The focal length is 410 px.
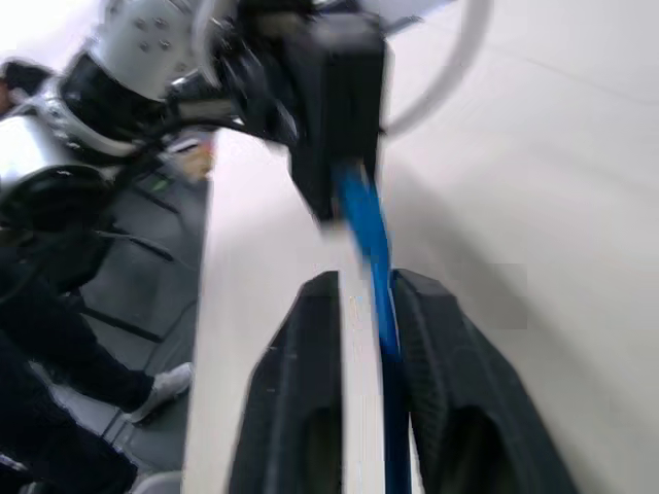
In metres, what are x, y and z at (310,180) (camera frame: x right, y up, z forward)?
(-0.004, 0.021, 0.130)

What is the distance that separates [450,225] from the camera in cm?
28.1

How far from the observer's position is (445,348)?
66mm

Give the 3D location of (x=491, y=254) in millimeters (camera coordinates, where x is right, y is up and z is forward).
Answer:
(103, -5, 250)

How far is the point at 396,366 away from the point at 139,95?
227 millimetres

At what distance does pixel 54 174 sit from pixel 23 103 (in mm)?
63

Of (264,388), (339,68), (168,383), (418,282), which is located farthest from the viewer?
(168,383)

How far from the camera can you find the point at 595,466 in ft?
0.515

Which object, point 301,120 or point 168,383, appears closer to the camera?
point 301,120

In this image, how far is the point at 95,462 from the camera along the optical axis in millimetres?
918

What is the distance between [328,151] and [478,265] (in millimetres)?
166

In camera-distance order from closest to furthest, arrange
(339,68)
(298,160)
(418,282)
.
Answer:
1. (418,282)
2. (339,68)
3. (298,160)

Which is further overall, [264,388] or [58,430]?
[58,430]

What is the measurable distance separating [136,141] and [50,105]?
4.9 centimetres

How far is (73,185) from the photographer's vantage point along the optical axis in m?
0.248

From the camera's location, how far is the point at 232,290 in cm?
33.6

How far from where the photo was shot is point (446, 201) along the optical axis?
0.981 ft

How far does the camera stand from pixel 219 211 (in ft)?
1.457

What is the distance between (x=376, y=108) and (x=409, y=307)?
6.2cm

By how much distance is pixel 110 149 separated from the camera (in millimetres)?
253

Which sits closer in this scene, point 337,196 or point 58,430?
point 337,196

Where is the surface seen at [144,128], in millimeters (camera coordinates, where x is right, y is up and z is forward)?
(-112, 74, 253)

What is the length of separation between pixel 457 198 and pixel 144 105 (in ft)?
0.716
